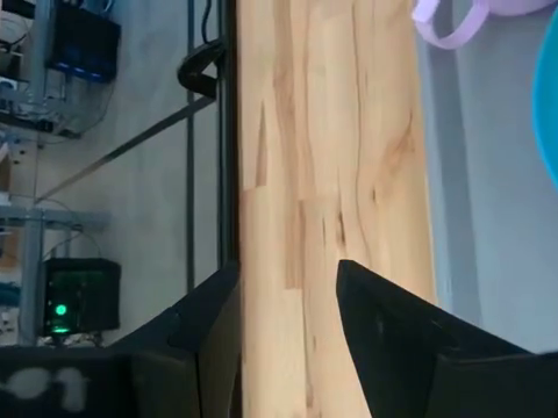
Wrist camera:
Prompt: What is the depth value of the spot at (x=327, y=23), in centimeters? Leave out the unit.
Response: 39.7

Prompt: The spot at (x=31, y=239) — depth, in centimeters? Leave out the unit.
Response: 260.4

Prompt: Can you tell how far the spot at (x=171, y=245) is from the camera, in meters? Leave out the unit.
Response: 2.307

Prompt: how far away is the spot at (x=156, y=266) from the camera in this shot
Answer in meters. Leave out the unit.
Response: 2.411

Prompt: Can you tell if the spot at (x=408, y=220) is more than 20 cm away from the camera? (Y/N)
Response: Y

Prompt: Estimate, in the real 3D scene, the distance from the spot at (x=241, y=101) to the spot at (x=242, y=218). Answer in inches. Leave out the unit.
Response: 6.0

